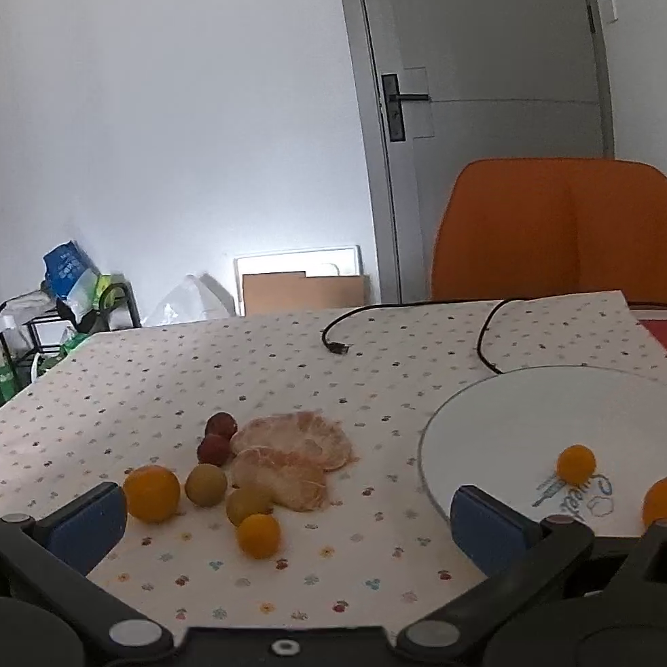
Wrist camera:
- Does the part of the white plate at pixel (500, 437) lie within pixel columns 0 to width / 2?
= no
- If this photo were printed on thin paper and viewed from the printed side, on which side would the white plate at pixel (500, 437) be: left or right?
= right
